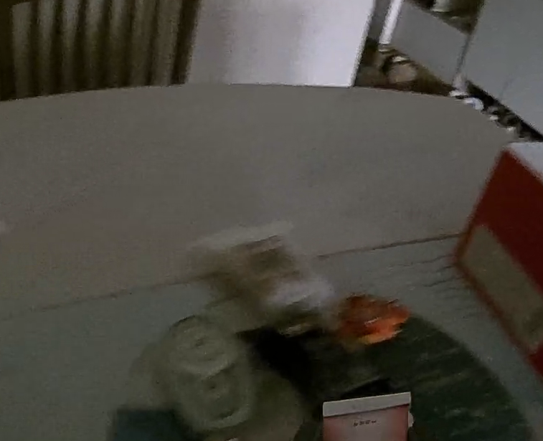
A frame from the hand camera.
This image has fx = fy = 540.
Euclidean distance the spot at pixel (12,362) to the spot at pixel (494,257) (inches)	12.9
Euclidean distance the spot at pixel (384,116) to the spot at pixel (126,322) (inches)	16.0
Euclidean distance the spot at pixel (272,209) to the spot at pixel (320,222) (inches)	1.6
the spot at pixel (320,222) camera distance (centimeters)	42.3
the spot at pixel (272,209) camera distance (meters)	0.426
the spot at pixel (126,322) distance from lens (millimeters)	314
